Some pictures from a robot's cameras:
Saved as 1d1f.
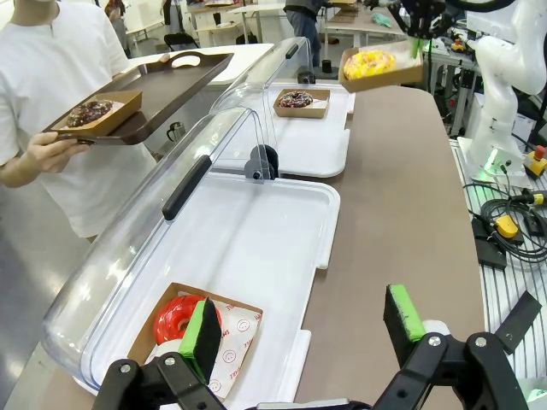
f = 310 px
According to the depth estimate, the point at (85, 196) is 25.6 inches from the camera.
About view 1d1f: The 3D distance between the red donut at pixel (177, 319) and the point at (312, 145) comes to 18.6 inches.
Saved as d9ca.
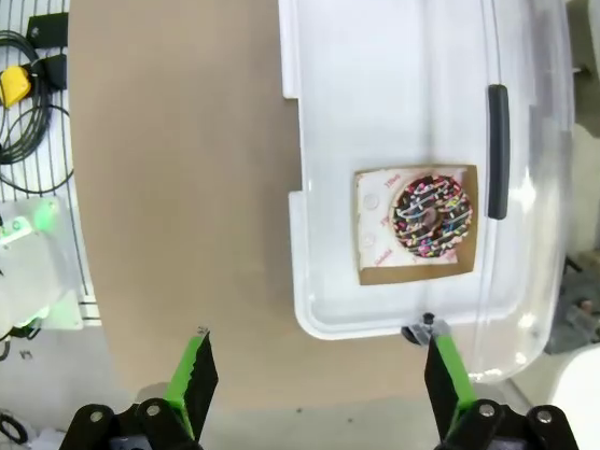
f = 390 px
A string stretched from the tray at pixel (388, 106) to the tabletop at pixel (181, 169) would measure 9.4 inches.
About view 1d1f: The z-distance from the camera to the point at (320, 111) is 30.0 inches.
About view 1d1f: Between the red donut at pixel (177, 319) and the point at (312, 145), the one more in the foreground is the red donut at pixel (177, 319).
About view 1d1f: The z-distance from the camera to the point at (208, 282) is 17.8 inches.
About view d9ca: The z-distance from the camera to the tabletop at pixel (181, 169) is 16.5 inches.
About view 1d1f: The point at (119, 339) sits 15.0 inches from the camera.
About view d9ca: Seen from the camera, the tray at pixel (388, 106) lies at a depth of 16.2 inches.
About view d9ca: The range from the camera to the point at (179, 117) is 16.0 inches.
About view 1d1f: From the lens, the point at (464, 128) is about 84.6 inches away.
